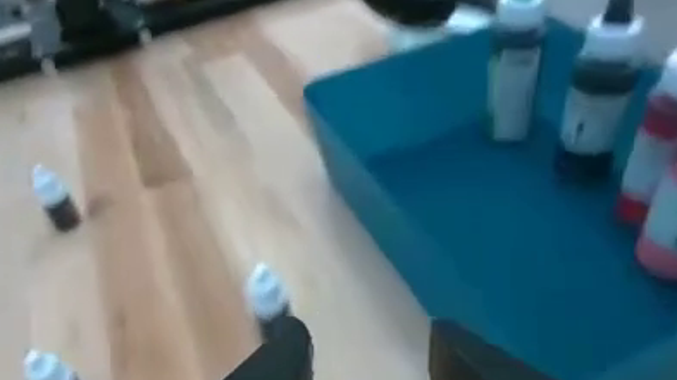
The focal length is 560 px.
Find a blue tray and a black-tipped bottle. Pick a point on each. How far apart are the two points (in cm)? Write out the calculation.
Blue tray: at (507, 246), depth ~ 32.9 cm
Black-tipped bottle: at (605, 67), depth ~ 31.1 cm
Offset in the image plane ~ 11.1 cm
Depth offset = 32.9 - 31.1 = 1.8 cm
Total distance = sqrt(offset in the image plane**2 + depth offset**2) = sqrt(11.1**2 + 1.8**2) = 11.2 cm
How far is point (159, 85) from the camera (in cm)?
54.3
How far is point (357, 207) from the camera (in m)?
0.350
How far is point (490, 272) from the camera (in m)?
0.316
